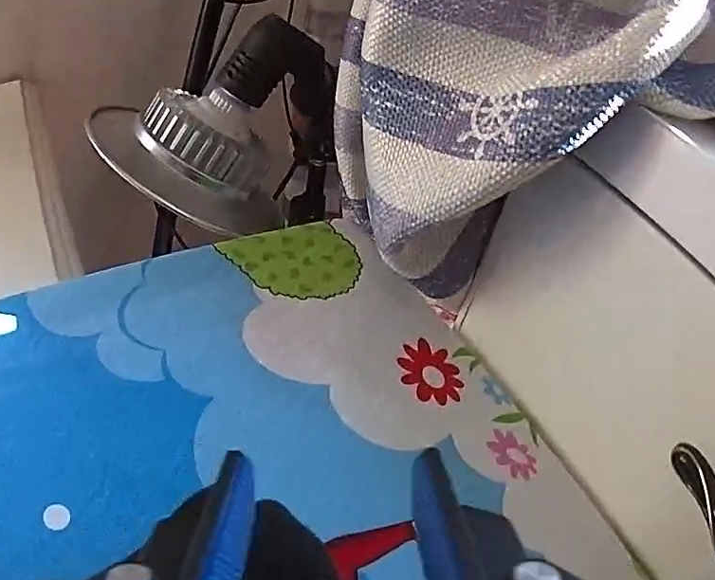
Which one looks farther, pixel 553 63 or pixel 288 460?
pixel 288 460

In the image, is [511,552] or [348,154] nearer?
[511,552]

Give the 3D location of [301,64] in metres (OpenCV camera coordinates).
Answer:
(-0.042, -0.174, 0.427)

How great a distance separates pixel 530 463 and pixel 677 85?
19.3cm

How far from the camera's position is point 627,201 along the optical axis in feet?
0.741

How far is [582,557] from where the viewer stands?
0.245 m

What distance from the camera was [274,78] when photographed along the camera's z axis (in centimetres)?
42.2

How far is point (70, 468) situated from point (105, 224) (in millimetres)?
577

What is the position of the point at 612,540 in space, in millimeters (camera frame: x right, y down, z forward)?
(129, 124, 255)

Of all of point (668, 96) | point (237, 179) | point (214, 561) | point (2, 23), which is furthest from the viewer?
point (2, 23)

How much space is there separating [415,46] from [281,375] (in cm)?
17.1

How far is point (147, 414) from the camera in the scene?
257mm

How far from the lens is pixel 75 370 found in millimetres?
265

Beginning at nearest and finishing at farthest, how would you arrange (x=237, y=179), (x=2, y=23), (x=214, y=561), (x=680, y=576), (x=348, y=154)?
(x=214, y=561)
(x=680, y=576)
(x=348, y=154)
(x=237, y=179)
(x=2, y=23)

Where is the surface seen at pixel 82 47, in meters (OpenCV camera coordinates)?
(-0.306, -0.279, 0.570)

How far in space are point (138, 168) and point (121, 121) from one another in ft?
0.221

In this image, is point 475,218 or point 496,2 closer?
point 496,2

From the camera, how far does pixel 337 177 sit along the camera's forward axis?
0.500 meters

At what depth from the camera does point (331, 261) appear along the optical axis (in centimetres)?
36.4

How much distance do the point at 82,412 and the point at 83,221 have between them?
0.537 meters

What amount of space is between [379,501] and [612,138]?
0.187m

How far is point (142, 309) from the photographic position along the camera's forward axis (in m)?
0.303

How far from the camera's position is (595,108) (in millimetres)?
196
